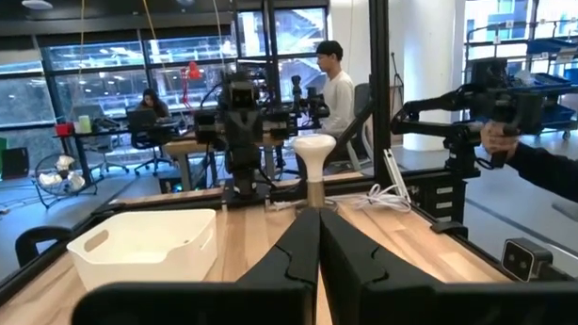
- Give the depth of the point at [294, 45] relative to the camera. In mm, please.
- Approximately 4419 millimetres.
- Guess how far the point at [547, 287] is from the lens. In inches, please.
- Roughly 1.4 inches.
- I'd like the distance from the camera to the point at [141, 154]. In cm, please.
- Somewhere near 448.9 centimetres.
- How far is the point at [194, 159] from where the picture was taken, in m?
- Looks like 2.559 metres.
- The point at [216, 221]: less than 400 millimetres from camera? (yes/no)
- no
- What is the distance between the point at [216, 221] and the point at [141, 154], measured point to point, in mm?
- 4301 millimetres
